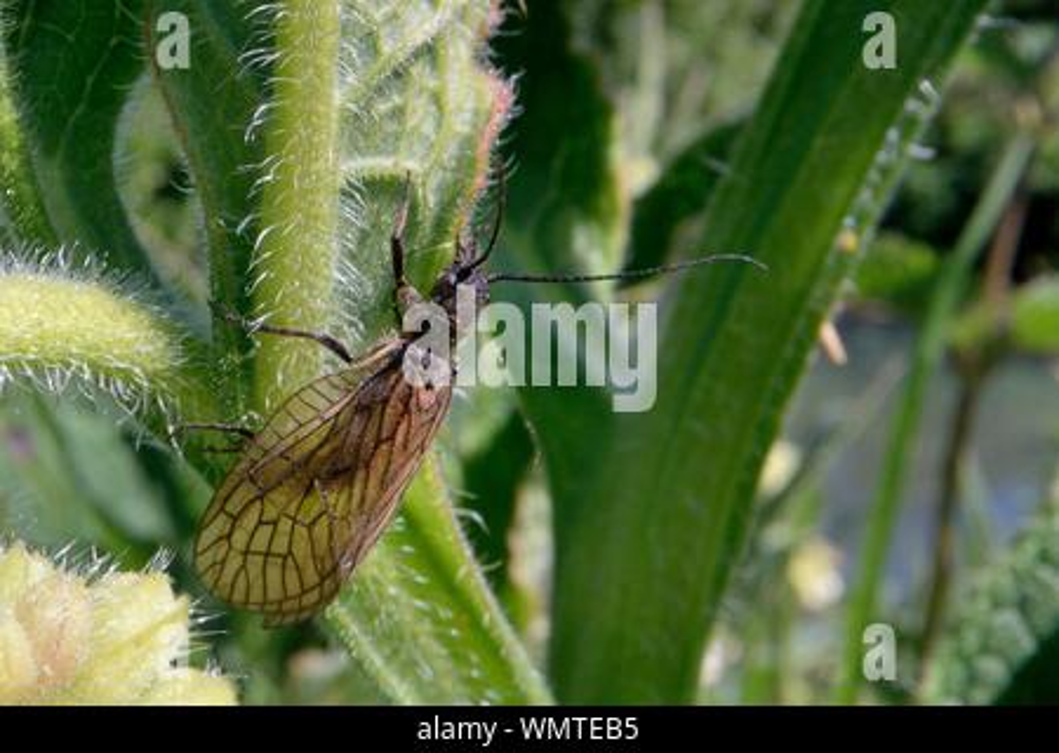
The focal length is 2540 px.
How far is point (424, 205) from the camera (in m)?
0.099
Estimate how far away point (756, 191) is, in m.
0.115
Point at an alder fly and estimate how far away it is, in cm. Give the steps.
Position in the image: (342, 452)
Opposite edges: (224, 598), (502, 208)
Apparent size = √((502 - 224)² + (598 - 208)²) = 479 px
True size ≈ 1.9 cm
Depth = focal length · true size / apparent size = 2540 · 1.9 / 479 = 10.1 cm
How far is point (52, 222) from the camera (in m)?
0.100
